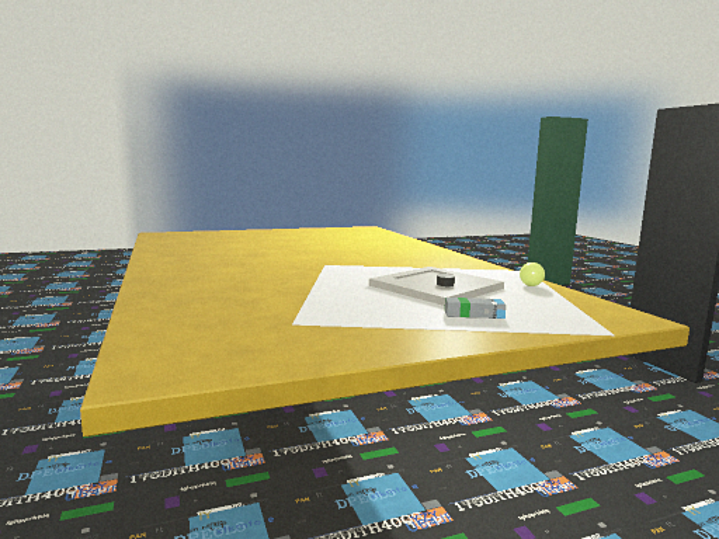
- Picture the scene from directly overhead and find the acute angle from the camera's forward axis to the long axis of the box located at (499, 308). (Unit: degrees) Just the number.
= 88
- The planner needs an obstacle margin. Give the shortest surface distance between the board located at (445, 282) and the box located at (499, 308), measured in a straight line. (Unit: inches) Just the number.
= 1
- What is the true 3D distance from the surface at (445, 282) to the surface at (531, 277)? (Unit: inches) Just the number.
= 7
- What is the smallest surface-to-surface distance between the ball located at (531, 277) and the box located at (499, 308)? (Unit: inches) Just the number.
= 7
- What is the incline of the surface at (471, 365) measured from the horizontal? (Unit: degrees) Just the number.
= 90
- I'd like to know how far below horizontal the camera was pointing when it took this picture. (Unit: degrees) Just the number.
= 12
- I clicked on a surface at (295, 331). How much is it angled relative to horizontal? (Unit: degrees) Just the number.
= 1
